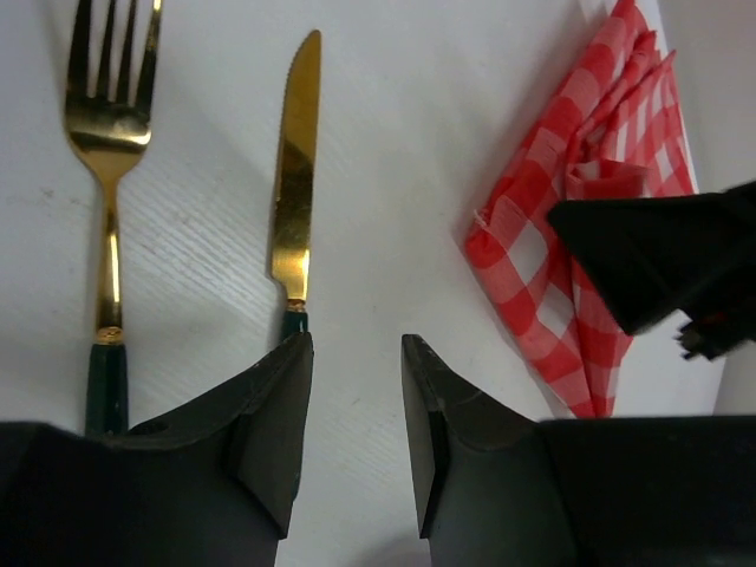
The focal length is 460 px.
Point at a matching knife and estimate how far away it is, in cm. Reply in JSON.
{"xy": [295, 170], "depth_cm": 18.7}
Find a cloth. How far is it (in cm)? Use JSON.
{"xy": [605, 141], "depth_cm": 30.0}
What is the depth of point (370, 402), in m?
0.228
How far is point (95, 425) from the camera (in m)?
0.142
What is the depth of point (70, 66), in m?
0.133
